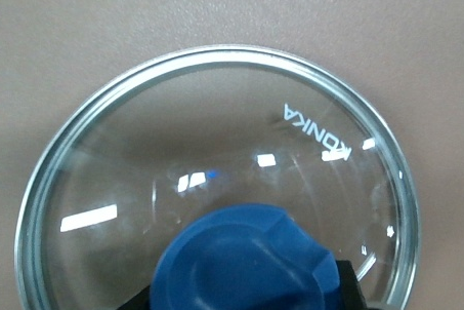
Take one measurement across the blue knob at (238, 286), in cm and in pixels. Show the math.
Real size: about 5.7 cm
Edge pixels: (151, 286), (339, 286)
Size in the image = 339 - 151 = 188 px
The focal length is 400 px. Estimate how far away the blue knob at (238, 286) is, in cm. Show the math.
Depth = focal length * real size / size in the image = 400 * 5.7 / 188 = 12.1 cm
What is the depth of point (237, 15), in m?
0.178
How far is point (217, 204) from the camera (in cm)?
17.3
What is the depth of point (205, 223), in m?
0.121
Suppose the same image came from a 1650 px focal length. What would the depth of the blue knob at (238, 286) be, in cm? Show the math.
Depth = focal length * real size / size in the image = 1650 * 5.7 / 188 = 50.0 cm
